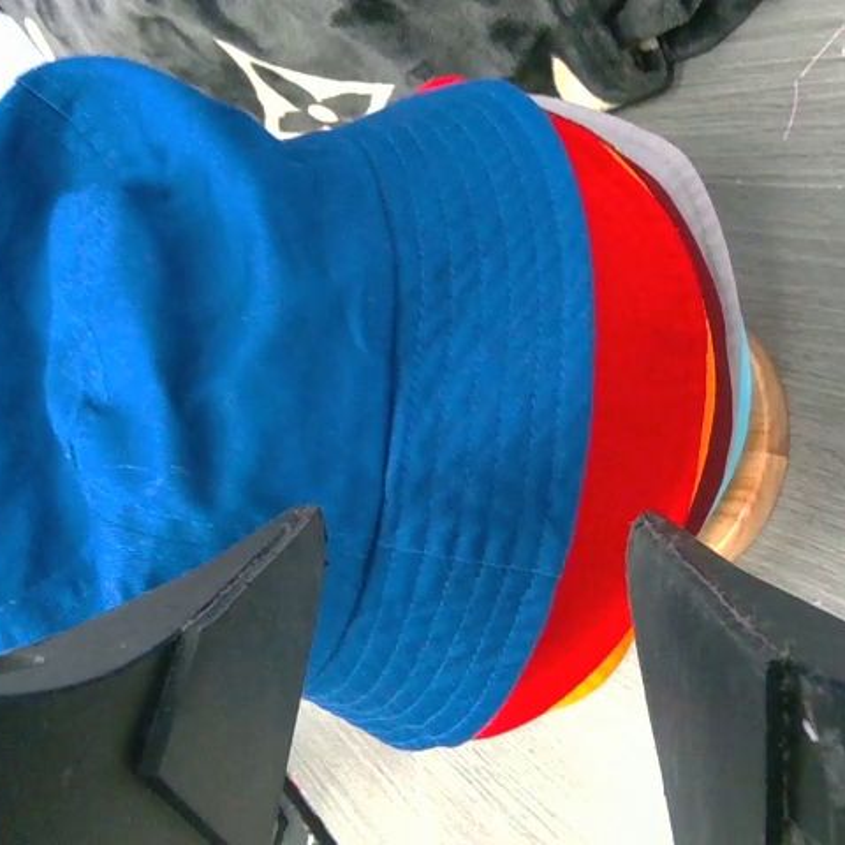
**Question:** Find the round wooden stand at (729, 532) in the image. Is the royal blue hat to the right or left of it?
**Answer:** left

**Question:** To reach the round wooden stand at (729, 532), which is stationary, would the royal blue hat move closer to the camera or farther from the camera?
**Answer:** farther

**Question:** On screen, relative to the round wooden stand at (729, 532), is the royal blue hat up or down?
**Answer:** up

